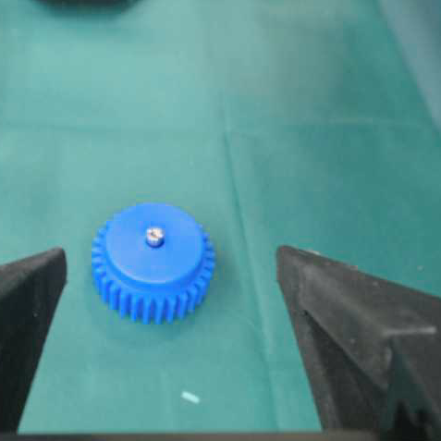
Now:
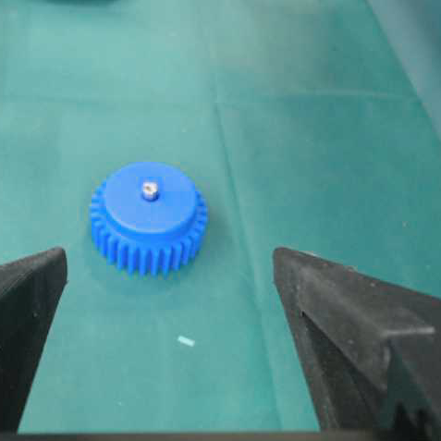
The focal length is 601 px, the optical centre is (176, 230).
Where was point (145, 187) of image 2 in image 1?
[150, 232]
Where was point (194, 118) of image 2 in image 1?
[202, 148]
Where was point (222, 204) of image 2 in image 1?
[230, 245]
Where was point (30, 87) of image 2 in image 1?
[31, 113]
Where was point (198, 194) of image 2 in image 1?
[205, 238]
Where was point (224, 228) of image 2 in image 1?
[231, 272]
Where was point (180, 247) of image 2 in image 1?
[186, 296]
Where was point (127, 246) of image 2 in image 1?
[130, 295]
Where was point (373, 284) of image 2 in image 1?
on the gripper
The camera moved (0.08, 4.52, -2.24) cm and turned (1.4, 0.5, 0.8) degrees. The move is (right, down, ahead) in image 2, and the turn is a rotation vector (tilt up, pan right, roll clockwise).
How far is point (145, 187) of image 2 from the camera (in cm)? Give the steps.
In image 1: (150, 232)
Lens distortion: small
Without the rotation = (150, 232) rotated by (-1.4, -0.5, -0.8) degrees = (145, 247)
Shift in y = 247 - 187 = 60 px
Pixels from centre = 247 - 230 = 17 px
Depth = (focal length · move down - pixels from centre · move ahead) / shift = (601 · 4.52 - 17 · (-2.24)) / 60 = (2716.52 - (-38.08)) / 60 = 2754.6 / 60 = 45.9 cm
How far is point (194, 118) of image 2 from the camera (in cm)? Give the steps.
In image 1: (202, 148)
Lens distortion: small
Without the rotation = (202, 148) rotated by (-1.4, -0.5, -0.8) degrees = (196, 163)
Shift in y = 163 - 118 = 45 px
Pixels from centre = 163 - 230 = -67 px
Depth = (focal length · move down - pixels from centre · move ahead) / shift = (601 · 4.52 - (-67) · (-2.24)) / 45 = (2716.52 - 150.08) / 45 = 2566.44 / 45 = 57.0 cm
